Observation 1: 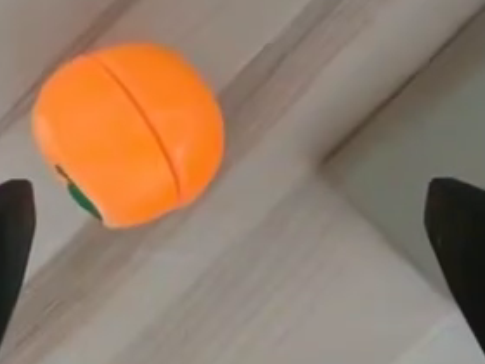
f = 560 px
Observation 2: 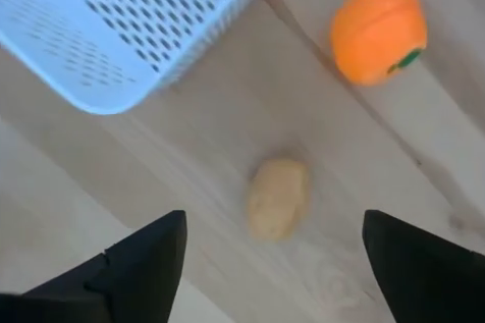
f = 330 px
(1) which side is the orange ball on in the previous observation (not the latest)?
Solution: left
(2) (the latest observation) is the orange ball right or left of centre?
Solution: right
